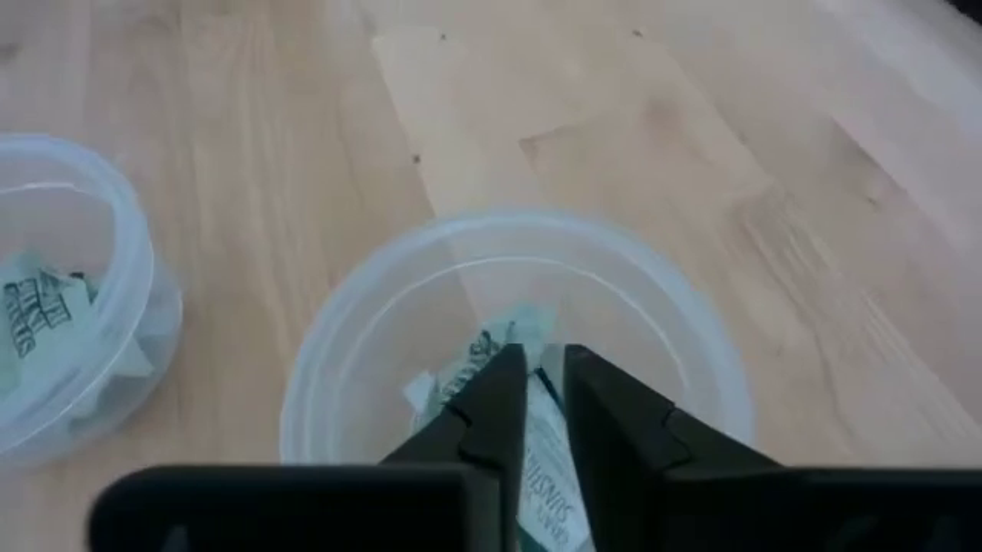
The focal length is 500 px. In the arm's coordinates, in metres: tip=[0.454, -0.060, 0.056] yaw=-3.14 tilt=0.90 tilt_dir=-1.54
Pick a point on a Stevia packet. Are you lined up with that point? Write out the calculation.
Stevia packet: at (542, 460)
Spot straight below the gripper: (535, 412)
Error right in the image ≈ 0.002 m
Error up in the image ≈ -0.012 m
Image right, in the arm's axes = (cos(yaw), sin(yaw)) = (cos(-3.14), sin(-3.14)) = (-1.000, -0.002)
Image up, in the arm's axes = (-sin(yaw), cos(yaw)) = (0.002, -1.000)
Move = error right × image right + error up × image up = 0.002 × (-1.000, -0.002) + (-0.012) × (0.002, -1.000) = (-0.002, 0.012) m
Target = tip + move = (0.454, -0.060) + (-0.002, 0.012) = (0.452, -0.048) m
Length of the move = √((-0.002)² + 0.012²) = 0.012 m
Lined up (within 0.02 m)? 0.012 < 0.02, so yes
